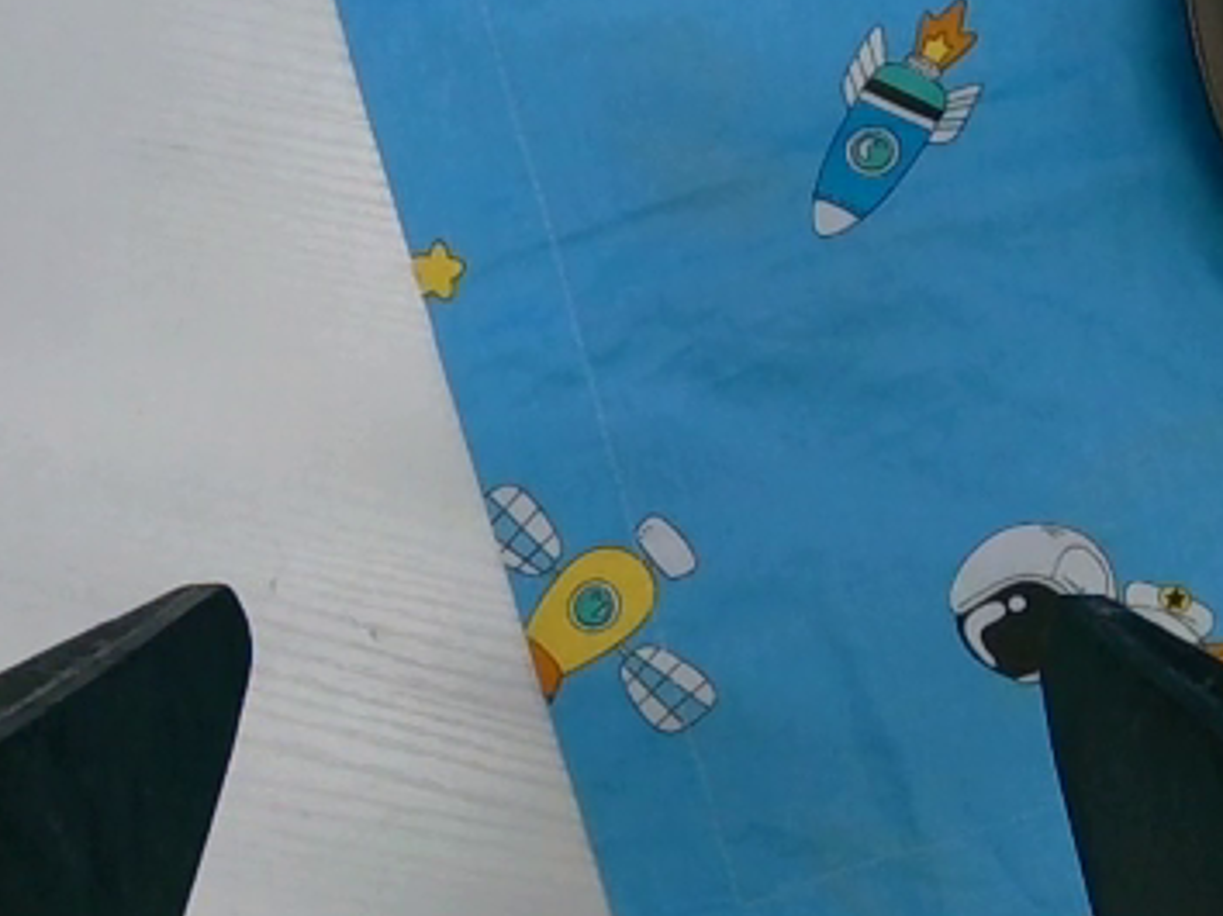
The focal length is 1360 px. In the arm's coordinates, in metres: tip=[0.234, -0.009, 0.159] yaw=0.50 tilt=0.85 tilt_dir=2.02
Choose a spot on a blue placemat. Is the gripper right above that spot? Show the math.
Blue placemat: pixel (865, 302)
Where the gripper would land: (639, 519)
Offset right in the picture ≈ 0.049 m
Offset up in the picture ≈ 0.047 m
Picture right, in the arm's axes = (cos(yaw), sin(yaw)) = (cos(0.50), sin(0.50)) = (0.878, 0.479)
Picture up, in the arm's axes = (-sin(yaw), cos(yaw)) = (-0.479, 0.878)
Move = offset right · picture right + offset up · picture up = 0.049 · (0.878, 0.479) + 0.047 · (-0.479, 0.878) = (0.021, 0.065) m
Target = tip + move = (0.234, -0.009) + (0.021, 0.065) = (0.255, 0.056) m
Length of the move = √(0.021² + 0.065²) = 0.068 m
Lined up (within 0.02 m)? 0.068 ≥ 0.02, so no
